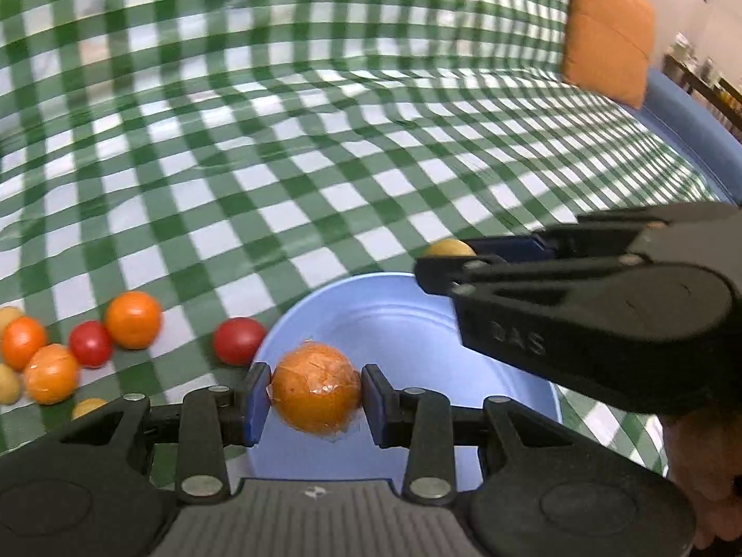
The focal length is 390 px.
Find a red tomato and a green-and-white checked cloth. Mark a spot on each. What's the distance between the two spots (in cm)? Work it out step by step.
Red tomato: at (237, 339), depth: about 23.0 cm
Green-and-white checked cloth: at (223, 124), depth: about 39.6 cm
Gap in the image plane: about 21.4 cm
Depth gap = 39.6 - 23.0 = 16.6 cm
Total distance = sqrt(gap in the image plane^2 + depth gap^2) = sqrt(21.4^2 + 16.6^2) = 27.1 cm
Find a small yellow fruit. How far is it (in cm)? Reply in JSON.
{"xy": [2, 381], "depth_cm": 18.2}
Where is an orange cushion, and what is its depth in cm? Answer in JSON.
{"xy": [609, 44], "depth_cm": 69.0}
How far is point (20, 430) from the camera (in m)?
0.183
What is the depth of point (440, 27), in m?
0.545
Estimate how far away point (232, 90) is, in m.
0.441
